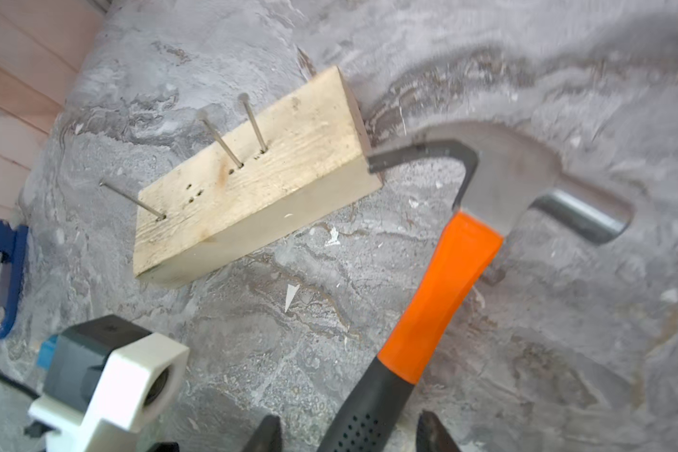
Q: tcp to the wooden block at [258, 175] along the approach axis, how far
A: 16.7 centimetres more.
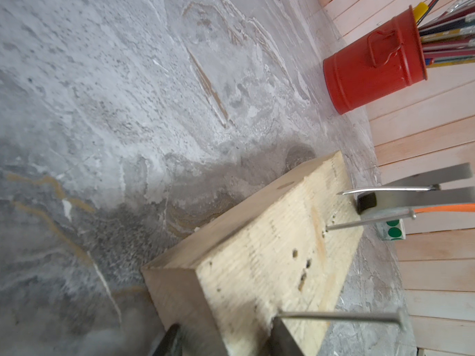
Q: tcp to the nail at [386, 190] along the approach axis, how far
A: 13.1 centimetres more.
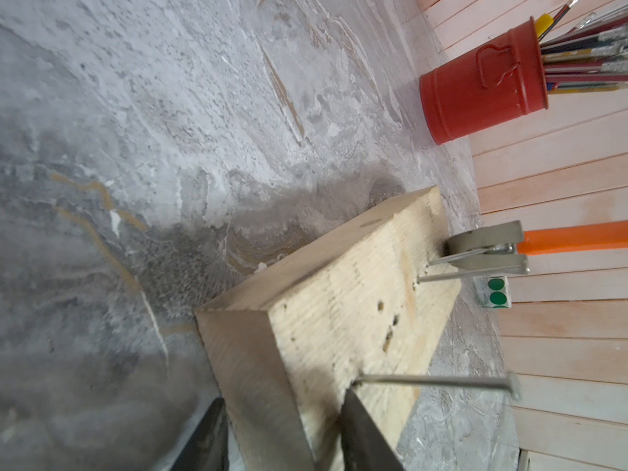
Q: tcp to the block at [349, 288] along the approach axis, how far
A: 2.8 centimetres more.
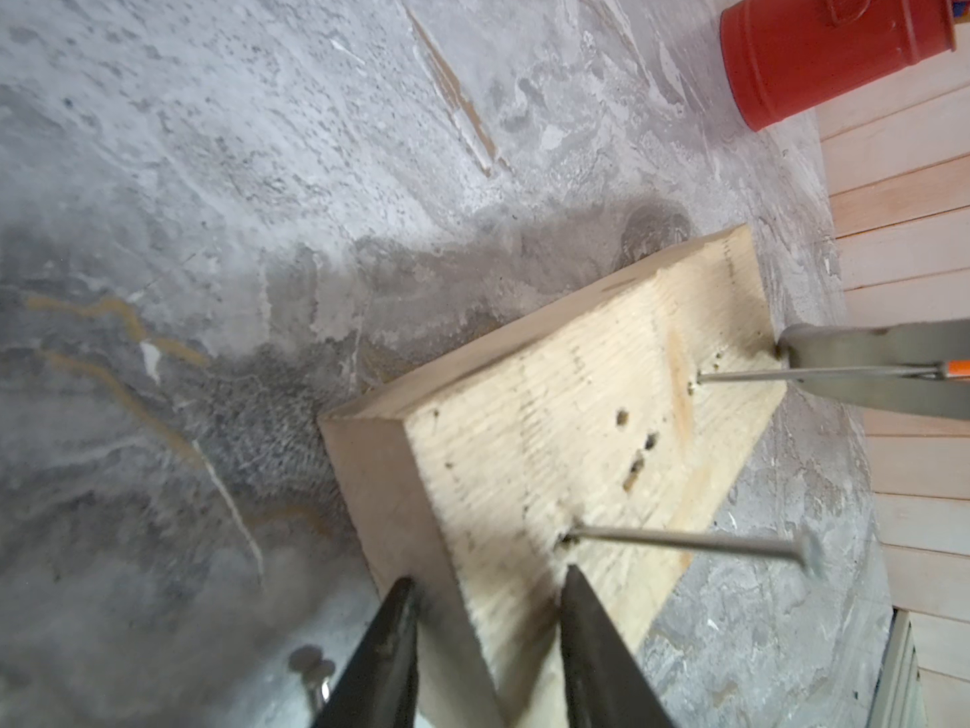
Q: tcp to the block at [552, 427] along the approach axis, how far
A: 1.8 centimetres more.
